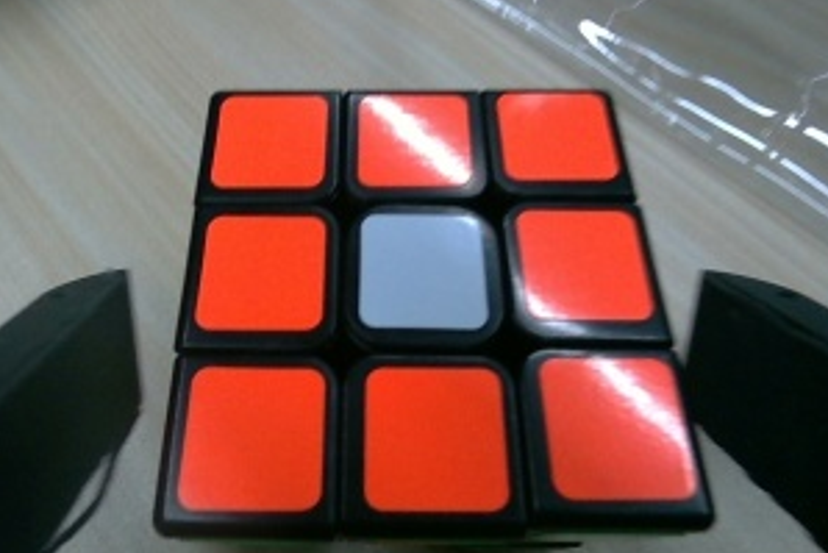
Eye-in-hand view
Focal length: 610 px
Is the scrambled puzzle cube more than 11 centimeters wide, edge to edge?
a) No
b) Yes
a) No
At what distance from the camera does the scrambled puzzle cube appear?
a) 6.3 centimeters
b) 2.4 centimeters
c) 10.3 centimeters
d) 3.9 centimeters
a) 6.3 centimeters
